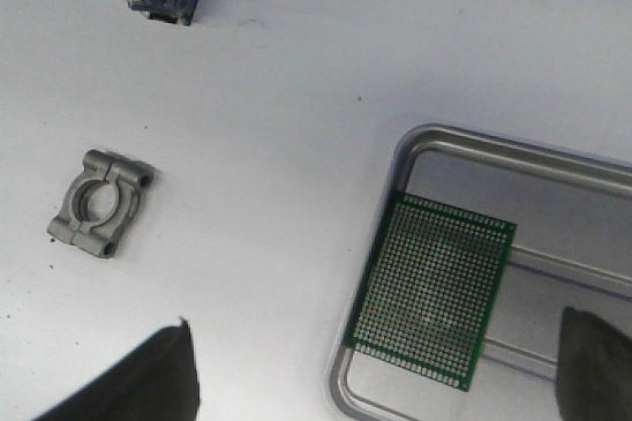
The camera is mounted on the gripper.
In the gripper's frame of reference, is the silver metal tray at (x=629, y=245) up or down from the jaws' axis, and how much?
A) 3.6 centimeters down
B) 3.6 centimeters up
A) 3.6 centimeters down
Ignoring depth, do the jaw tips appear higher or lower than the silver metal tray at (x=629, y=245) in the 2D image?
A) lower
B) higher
A) lower
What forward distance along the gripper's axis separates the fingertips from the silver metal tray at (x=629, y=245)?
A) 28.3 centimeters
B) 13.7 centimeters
B) 13.7 centimeters
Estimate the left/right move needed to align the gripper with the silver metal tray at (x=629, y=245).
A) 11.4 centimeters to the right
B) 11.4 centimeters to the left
A) 11.4 centimeters to the right
